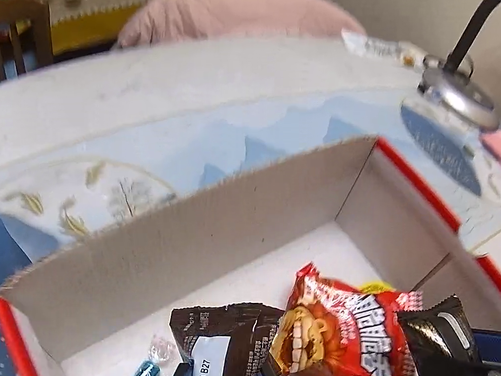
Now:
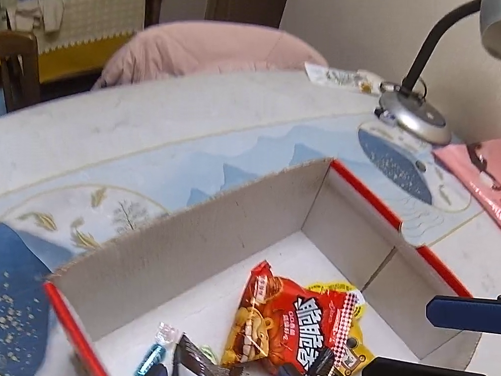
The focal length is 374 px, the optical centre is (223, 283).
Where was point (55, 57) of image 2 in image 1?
[76, 25]
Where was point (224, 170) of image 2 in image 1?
[246, 144]
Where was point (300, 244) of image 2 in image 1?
[333, 238]
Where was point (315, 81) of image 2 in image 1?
[352, 51]
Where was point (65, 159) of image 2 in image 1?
[62, 130]
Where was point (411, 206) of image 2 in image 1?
[460, 196]
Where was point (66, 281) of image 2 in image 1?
[22, 292]
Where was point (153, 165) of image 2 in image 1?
[163, 137]
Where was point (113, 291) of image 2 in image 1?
[92, 299]
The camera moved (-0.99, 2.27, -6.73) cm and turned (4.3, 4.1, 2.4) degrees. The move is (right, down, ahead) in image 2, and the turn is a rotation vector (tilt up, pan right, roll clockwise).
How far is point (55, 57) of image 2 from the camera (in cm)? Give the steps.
Same point in image 1: (76, 25)
Lens distortion: too large to triangulate
Depth ≈ 146.3 cm
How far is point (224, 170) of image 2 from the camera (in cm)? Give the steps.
Same point in image 1: (246, 144)
Lens distortion: too large to triangulate
Depth ≈ 45.7 cm
